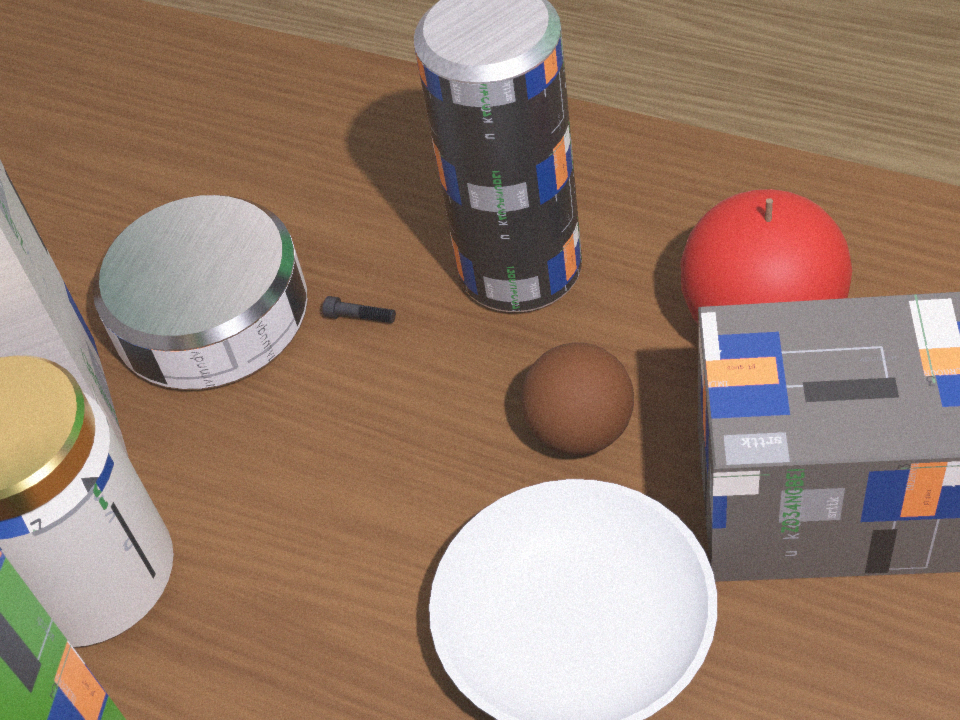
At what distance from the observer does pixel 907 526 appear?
48.7 cm

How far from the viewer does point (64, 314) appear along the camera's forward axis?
0.554m

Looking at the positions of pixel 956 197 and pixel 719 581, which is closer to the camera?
pixel 719 581

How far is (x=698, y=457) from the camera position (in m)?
0.553

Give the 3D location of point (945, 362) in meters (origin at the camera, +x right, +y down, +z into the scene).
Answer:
(0.153, 0.001, 0.475)

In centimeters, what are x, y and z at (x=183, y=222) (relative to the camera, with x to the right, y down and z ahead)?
(-12.5, -5.8, 61.3)

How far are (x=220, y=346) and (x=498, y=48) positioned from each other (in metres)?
0.167

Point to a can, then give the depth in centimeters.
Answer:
(201, 292), 58.7 centimeters

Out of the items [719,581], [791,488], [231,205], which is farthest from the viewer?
[231,205]

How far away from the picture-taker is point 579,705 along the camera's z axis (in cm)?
49.1

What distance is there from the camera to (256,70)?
2.370ft

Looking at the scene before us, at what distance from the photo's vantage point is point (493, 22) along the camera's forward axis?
51.6 cm

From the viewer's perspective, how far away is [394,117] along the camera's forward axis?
69.0cm

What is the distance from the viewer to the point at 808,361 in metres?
0.482

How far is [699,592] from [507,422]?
113mm

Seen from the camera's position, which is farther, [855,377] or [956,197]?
[956,197]

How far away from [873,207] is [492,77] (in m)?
0.204
